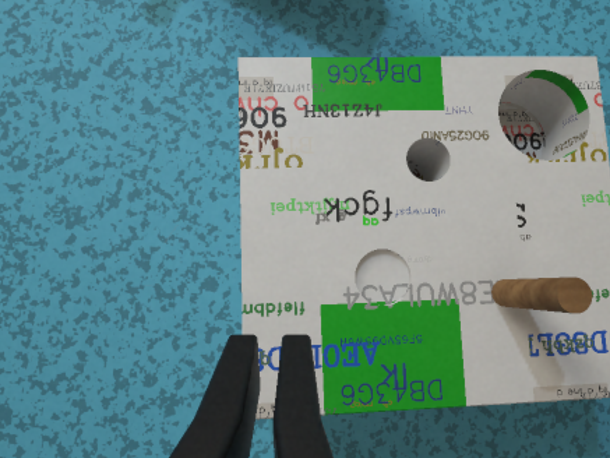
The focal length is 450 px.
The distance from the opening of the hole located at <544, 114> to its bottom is 3 cm.
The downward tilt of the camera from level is 83 deg.
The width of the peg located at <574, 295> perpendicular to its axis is 1 cm.
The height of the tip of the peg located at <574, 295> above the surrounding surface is 4 cm.
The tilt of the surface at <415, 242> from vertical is 90 deg.
